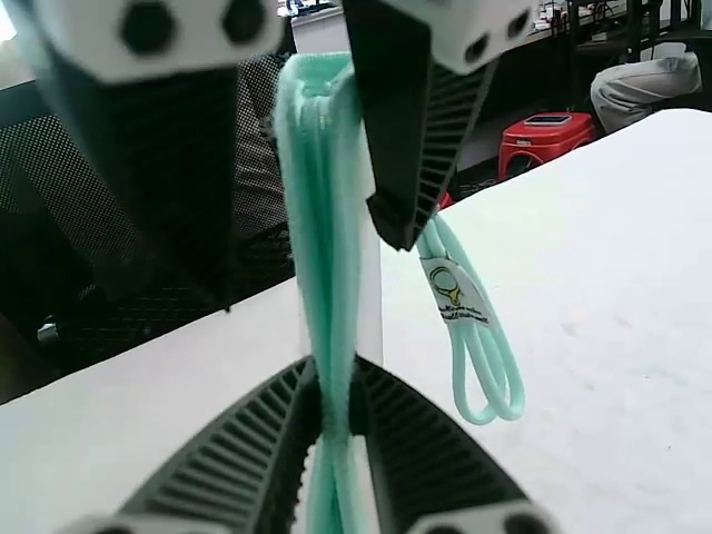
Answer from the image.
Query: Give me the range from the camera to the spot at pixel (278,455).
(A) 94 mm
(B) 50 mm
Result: A
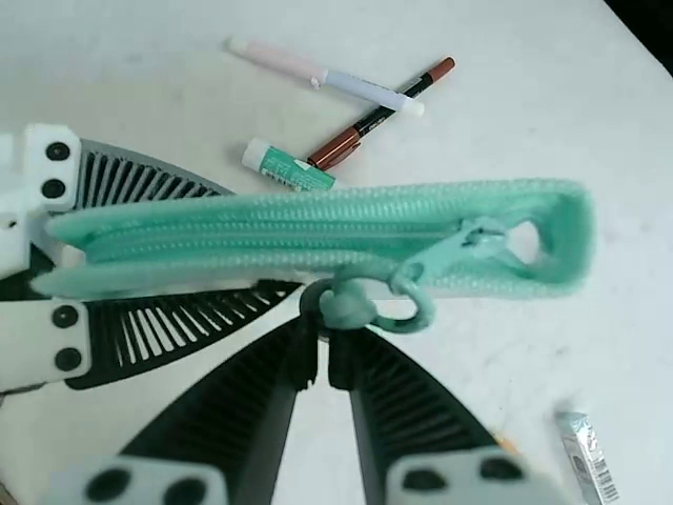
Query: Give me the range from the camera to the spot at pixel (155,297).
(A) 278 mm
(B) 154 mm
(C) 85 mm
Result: B
